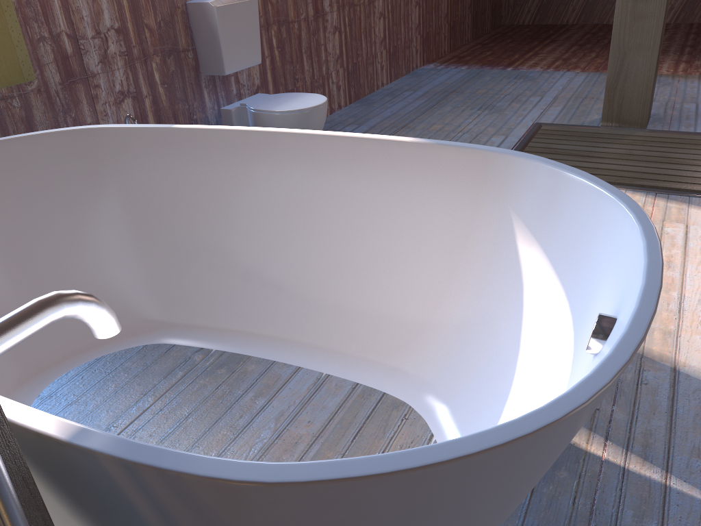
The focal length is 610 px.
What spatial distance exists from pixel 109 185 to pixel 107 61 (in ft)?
3.21

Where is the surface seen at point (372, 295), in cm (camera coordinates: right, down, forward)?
(6, 9, 176)

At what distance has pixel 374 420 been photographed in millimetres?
1616

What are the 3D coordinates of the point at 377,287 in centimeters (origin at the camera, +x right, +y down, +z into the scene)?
(8, 7, 175)

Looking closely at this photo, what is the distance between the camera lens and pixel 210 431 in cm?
162

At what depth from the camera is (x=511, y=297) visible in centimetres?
147

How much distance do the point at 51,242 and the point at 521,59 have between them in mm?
4906

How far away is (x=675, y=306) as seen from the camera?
6.50 ft

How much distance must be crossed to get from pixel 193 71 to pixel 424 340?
2.15 m

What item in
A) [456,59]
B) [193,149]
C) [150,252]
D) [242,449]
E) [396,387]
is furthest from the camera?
[456,59]

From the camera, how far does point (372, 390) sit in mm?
1721

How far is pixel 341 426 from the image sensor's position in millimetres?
1605

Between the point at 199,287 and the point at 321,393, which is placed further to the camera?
the point at 199,287

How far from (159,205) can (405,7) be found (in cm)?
398

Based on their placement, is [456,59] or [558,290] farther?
[456,59]

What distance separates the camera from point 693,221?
98.8 inches

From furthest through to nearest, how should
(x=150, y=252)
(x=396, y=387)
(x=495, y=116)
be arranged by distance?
(x=495, y=116) → (x=150, y=252) → (x=396, y=387)

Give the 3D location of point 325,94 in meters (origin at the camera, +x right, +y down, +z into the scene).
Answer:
(-0.18, -1.20, 4.32)

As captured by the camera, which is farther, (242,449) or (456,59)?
(456,59)

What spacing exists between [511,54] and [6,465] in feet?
20.2

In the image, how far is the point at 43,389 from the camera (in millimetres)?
1830

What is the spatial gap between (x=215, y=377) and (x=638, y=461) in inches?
45.7

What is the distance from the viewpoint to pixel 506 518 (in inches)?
35.7
